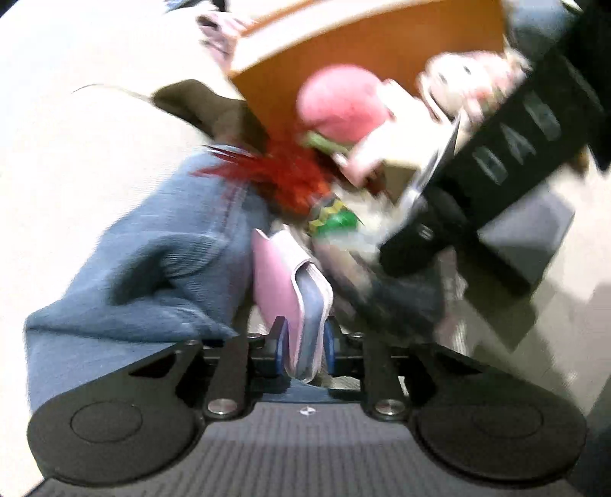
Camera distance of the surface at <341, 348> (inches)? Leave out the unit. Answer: 3.8
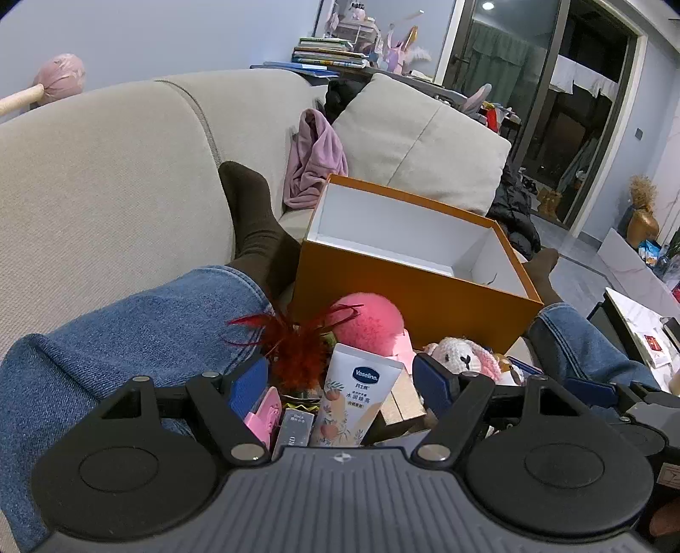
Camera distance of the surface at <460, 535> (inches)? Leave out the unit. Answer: 1.4
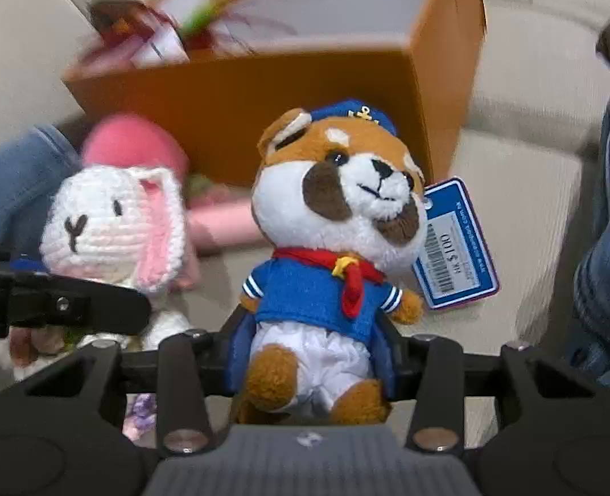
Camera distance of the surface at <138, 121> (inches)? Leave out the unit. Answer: 11.2
